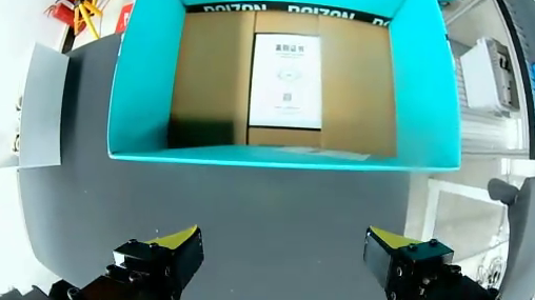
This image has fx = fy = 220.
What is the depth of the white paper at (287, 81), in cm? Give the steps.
True size: about 11.1 cm
Edge pixels: (252, 80), (320, 83)
Size in pixels = sqrt((320 - 252)^2 + (83 - 80)^2) = 68 px
Depth = focal length * true size / size in pixels = 220 * 11.1 / 68 = 35.9 cm
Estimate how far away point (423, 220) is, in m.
1.137
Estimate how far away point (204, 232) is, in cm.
35.1
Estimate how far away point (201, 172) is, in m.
0.349
